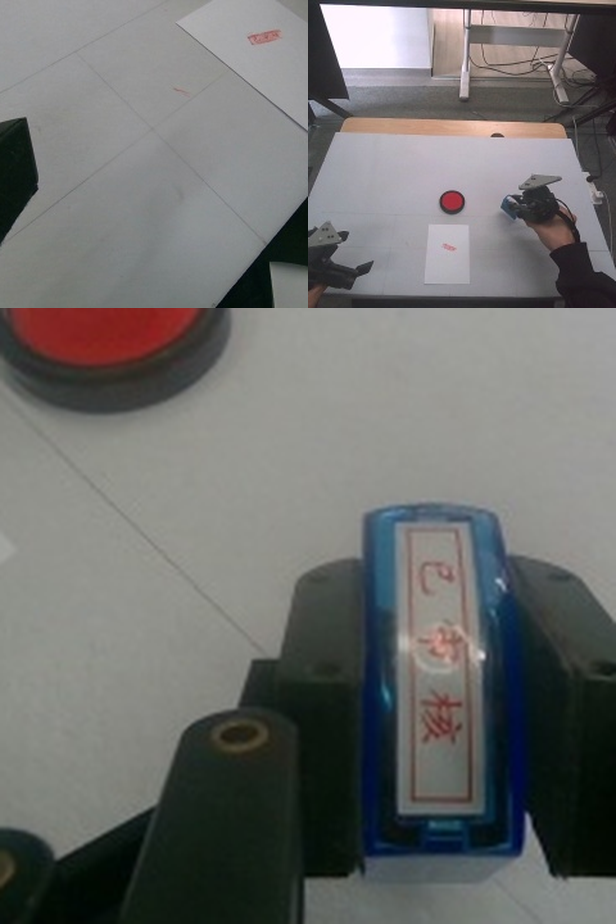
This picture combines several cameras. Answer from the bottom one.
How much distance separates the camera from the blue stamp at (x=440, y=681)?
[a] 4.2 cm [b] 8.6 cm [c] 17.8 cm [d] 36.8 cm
b
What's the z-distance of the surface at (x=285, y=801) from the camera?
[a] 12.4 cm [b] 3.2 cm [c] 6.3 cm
c
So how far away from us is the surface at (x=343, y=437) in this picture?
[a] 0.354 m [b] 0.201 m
b
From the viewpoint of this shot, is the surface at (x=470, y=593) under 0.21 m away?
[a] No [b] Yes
b
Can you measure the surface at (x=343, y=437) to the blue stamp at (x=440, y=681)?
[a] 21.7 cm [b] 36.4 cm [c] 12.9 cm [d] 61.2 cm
c
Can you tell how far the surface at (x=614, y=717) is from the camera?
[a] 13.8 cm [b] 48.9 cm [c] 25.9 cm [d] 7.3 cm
d
